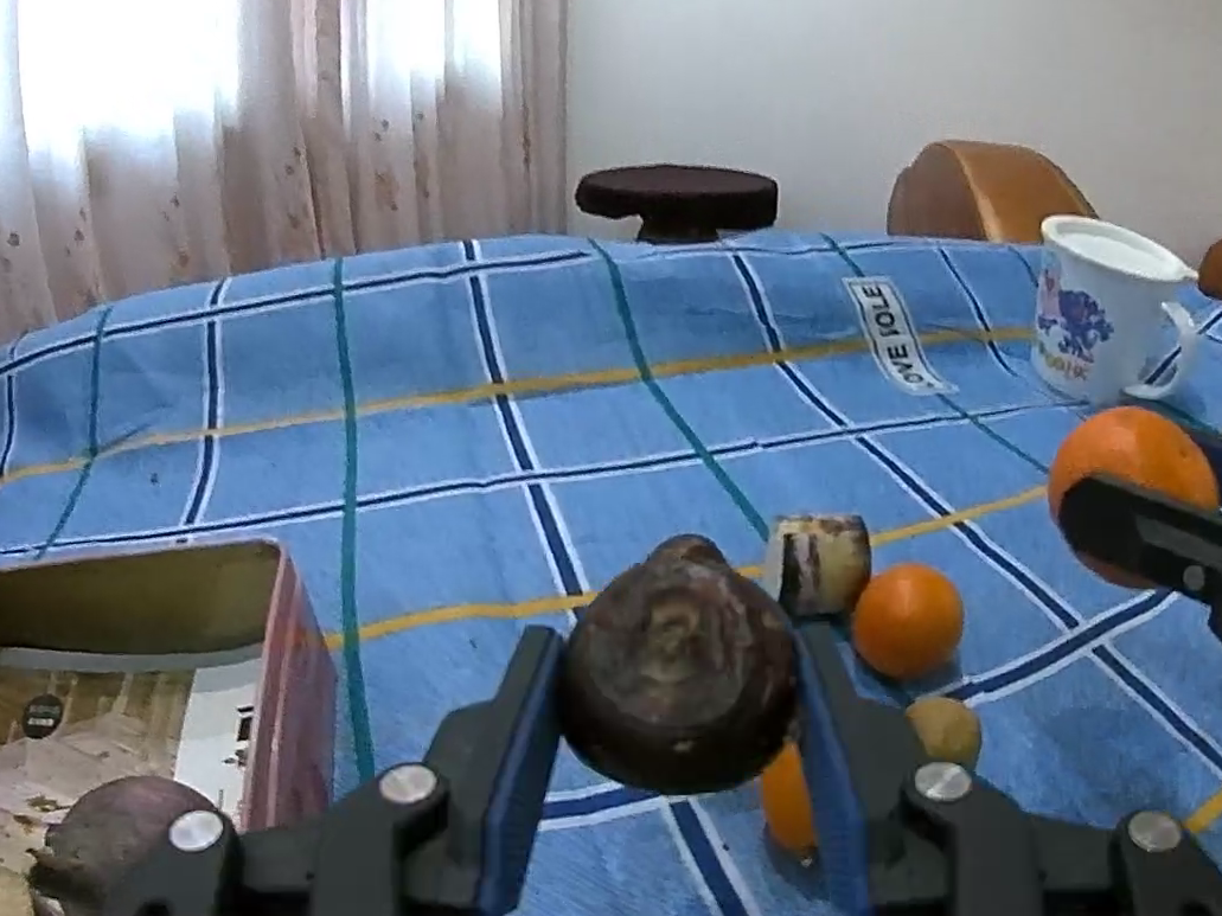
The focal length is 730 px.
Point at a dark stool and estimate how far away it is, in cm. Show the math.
Position in the image: (677, 199)
Opposite edges: (576, 204), (778, 204)
Size in pixels = 778 - 576 = 202 px
Actual size ~ 58.4 cm
Distance from the camera = focal length * actual size / size in pixels = 730 * 58.4 / 202 = 211.0 cm
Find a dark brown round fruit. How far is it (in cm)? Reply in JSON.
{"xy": [680, 681], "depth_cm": 10.4}
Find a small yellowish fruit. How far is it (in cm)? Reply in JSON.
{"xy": [944, 729], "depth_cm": 16.9}
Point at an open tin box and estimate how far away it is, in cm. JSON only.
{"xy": [106, 590], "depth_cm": 17.9}
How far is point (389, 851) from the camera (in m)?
0.064
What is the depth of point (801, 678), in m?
0.104
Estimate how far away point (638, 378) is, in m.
0.378
